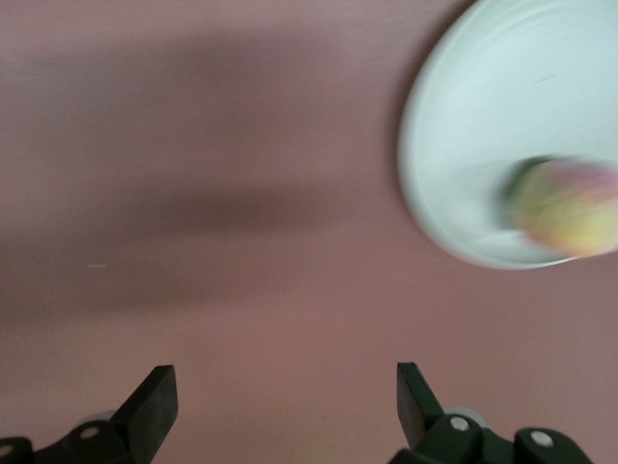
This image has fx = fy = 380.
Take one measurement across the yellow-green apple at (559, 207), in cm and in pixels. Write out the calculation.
Real span ≈ 7.2 cm
Edge pixels: (559, 158), (559, 252)
Span in pixels = 252 - 158 = 94 px
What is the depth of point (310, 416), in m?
0.44
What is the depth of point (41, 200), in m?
0.31
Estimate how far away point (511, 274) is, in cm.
34.7
